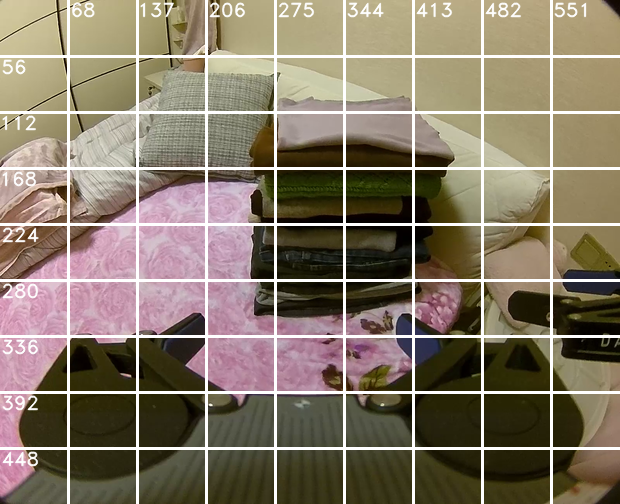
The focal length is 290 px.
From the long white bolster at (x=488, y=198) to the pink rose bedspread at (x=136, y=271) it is 83.5cm.
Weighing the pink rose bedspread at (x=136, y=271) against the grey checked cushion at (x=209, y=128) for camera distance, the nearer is the pink rose bedspread.
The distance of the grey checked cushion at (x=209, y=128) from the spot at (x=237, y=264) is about 42.5cm.
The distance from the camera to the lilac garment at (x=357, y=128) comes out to 38.3cm.
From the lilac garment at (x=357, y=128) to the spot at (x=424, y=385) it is 38.1cm.
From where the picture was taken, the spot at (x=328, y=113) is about 44.2cm away.
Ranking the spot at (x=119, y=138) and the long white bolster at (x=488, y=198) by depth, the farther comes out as the spot at (x=119, y=138).
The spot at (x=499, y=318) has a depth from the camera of 52.9cm.
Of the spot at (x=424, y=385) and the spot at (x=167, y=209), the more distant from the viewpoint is the spot at (x=167, y=209).
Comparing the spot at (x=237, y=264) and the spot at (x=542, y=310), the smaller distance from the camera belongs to the spot at (x=542, y=310).
